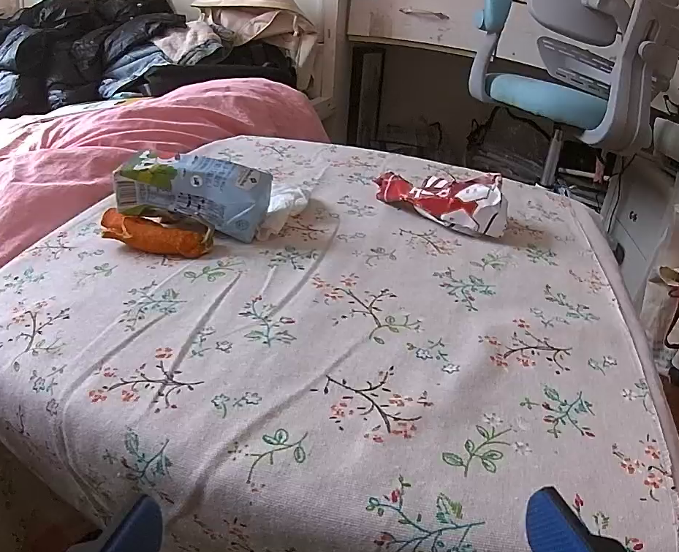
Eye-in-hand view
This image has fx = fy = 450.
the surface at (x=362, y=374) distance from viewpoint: 0.223 meters.
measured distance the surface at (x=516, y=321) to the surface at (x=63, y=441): 0.275 meters.
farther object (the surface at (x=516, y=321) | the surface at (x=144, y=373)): The surface at (x=516, y=321).
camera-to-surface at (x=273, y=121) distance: 0.743 meters.
